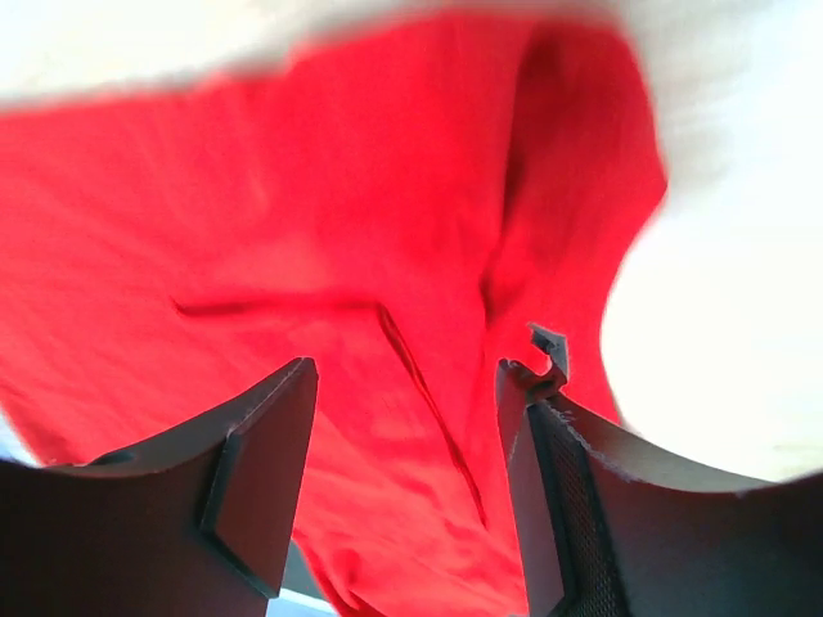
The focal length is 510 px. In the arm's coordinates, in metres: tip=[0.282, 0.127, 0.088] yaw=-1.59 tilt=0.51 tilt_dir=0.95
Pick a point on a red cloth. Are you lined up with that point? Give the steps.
Red cloth: pixel (322, 194)
Going straight down, the gripper lands at: (481, 262)
Error right in the picture ≈ -0.072 m
Error up in the picture ≈ 0.018 m
Picture right, in the arm's axes = (cos(yaw), sin(yaw)) = (cos(-1.59), sin(-1.59)) = (-0.019, -1.000)
Picture up, in the arm's axes = (-sin(yaw), cos(yaw)) = (1.000, -0.019)
Move = error right × picture right + error up × picture up = -0.072 × (-0.019, -1.000) + 0.018 × (1.000, -0.019) = (0.019, 0.072) m
Target = tip + move = (0.282, 0.127) + (0.019, 0.072) = (0.301, 0.199) m
Distance to move = √(0.019² + 0.072²) = 0.074 m
Lined up (within 0.02 m)? 0.074 ≥ 0.02, so no
